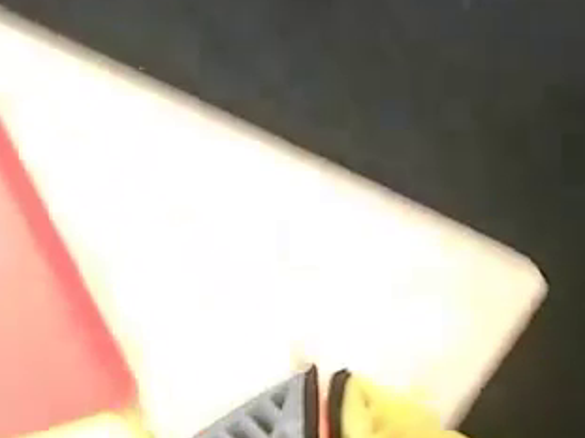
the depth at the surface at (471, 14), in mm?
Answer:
It's roughly 149 mm from the lens.
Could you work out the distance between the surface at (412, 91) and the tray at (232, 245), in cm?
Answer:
My estimate is 4.3 cm.
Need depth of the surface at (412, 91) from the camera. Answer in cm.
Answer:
The surface at (412, 91) sits about 15.4 cm away.
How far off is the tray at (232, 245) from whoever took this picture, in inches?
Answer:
I'd estimate 6.2 in.
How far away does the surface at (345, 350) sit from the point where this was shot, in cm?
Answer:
Maybe 16.6 cm.
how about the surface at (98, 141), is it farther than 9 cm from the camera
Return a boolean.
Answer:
true
